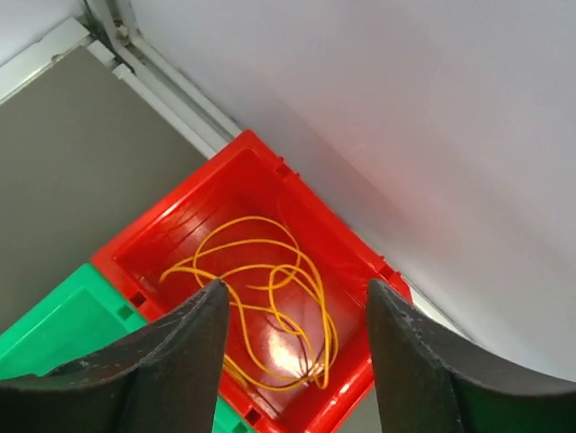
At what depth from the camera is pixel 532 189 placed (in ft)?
0.628

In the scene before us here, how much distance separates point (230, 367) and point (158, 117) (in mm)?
202

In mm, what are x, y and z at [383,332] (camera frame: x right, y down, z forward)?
(27, 32, 116)

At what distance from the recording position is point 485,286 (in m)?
0.284

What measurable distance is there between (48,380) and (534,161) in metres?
0.190

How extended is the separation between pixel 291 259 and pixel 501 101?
19.3cm

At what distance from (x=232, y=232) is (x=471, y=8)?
0.221 meters

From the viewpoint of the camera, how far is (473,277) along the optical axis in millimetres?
289

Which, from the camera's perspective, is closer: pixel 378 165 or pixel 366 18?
pixel 366 18

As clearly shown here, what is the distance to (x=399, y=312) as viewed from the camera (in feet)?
0.353

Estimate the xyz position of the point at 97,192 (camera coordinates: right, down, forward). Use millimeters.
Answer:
(-143, -18, 325)

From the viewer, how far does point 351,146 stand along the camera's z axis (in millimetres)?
281

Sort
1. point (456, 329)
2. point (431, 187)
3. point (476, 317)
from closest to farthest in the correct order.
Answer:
point (431, 187)
point (476, 317)
point (456, 329)

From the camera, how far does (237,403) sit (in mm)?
226

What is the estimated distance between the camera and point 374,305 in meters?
0.130

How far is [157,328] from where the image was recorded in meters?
0.098

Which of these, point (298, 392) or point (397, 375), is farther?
point (298, 392)

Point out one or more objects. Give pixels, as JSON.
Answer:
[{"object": "yellow cable", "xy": [245, 252]}]
